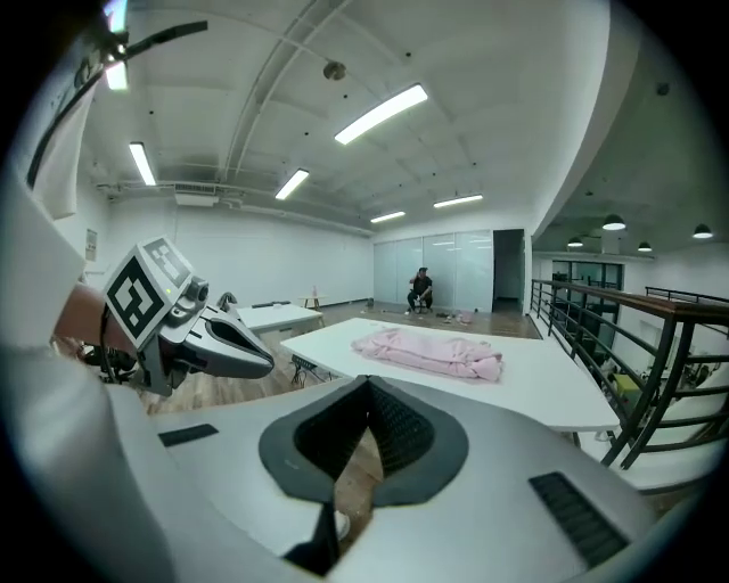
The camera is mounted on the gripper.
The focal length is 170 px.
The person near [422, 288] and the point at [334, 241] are 329.6 centimeters apart.
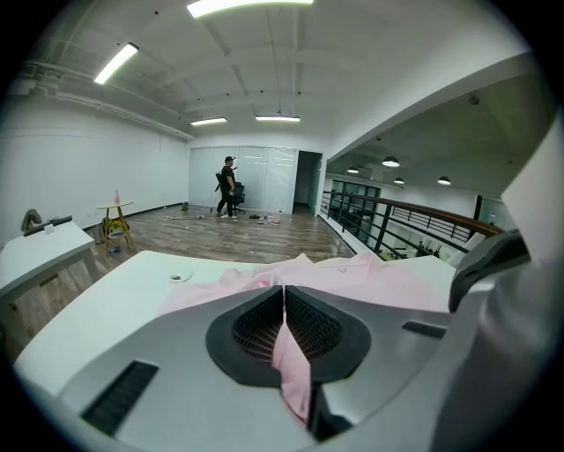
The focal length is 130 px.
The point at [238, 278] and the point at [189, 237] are 240.2 centimeters apart.
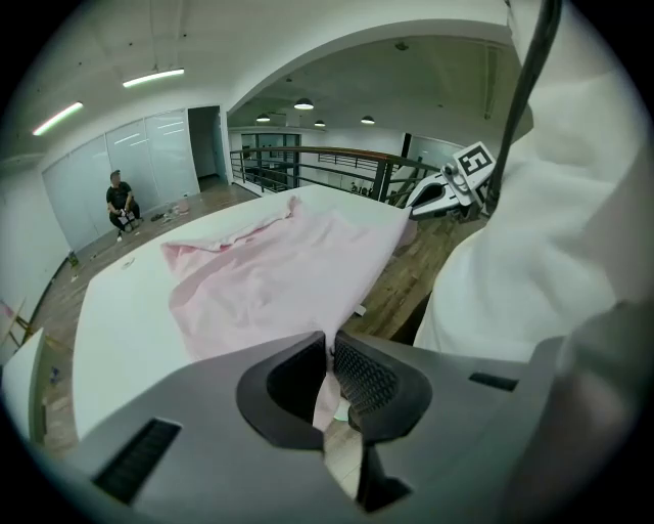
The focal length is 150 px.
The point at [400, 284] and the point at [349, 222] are 112.1 centimeters apart.
